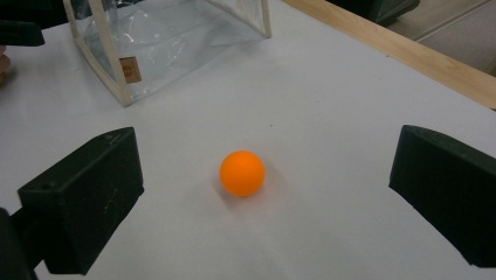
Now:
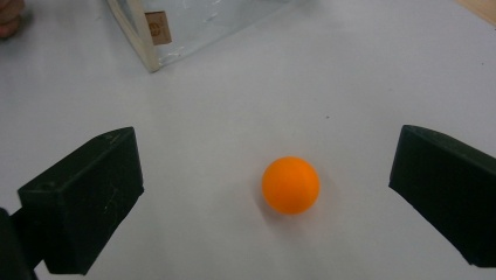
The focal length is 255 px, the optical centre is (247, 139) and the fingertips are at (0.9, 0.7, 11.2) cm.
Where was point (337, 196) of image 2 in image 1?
[284, 182]
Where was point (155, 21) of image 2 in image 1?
[127, 64]
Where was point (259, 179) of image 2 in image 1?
[217, 173]
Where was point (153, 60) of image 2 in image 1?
[126, 96]
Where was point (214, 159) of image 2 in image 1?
[180, 165]
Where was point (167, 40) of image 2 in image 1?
[138, 79]
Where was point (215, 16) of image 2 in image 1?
[177, 61]
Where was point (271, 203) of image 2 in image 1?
[228, 188]
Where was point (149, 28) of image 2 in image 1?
[122, 70]
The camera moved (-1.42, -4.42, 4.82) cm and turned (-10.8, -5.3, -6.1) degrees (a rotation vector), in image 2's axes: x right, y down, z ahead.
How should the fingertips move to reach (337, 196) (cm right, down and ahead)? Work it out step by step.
In image 1: (284, 182)
Lens distortion: small
With the camera's turn undone = (284, 182) rotated by (10.8, 5.3, 6.1) degrees = (305, 139)
Disparity in y = 139 - 196 = -57 px
Pixels from centre = 139 - 139 = 0 px
Depth = (focal length · move down - pixels from centre · move ahead) / disparity = (255 · (-4.42) - 0 · 4.82) / (-57) = (-1127.1 - 0) / (-57) = -1127.1 / (-57) = 19.8 cm
Right of the camera = (x - centre x) · depth / focal length = (337 - 247) · 19.8 / 255 = 7.0 cm
Down from the camera = (y - centre y) · depth / focal length = (196 - 139) · 19.8 / 255 = 4.4 cm
From the fingertips = (right, down, depth) - fingertips = (7.0, 4.4, 19.8) - (0.9, 0.7, 11.2) = (6.1, 3.7, 8.6) cm
Would closing now pinch that exact spot? no
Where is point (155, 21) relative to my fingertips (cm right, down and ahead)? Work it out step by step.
In image 1: (127, 64)
Lens distortion: small
With the camera's turn undone = (127, 64) rotated by (10.8, 5.3, 6.1) degrees = (158, 0)
Disparity in y = 0 - 21 = -21 px
Pixels from centre = 0 - 139 = -139 px
Depth = (focal length · move down - pixels from centre · move ahead) / disparity = (255 · (-4.42) - (-139) · 4.82) / (-21) = (-1127.1 - (-669.98)) / (-21) = -457.12 / (-21) = 21.8 cm
Right of the camera ≈ -8.0 cm
Down from the camera ≈ -10.3 cm
From the fingertips = (right, down, depth) - fingertips = (-8.0, -10.3, 21.8) - (0.9, 0.7, 11.2) = (-8.9, -11.0, 10.6) cm
Would closing now pinch that exact spot? no
